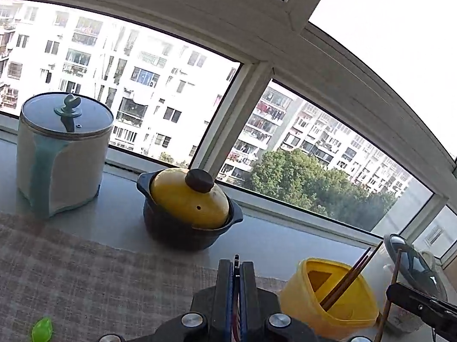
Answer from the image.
### In the picture, is moving to the white canister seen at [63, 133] from the centre a move away from or towards the left edge?
towards

### If the image is given a quarter turn clockwise, would the white canister end up below or above the yellow lid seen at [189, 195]?
above

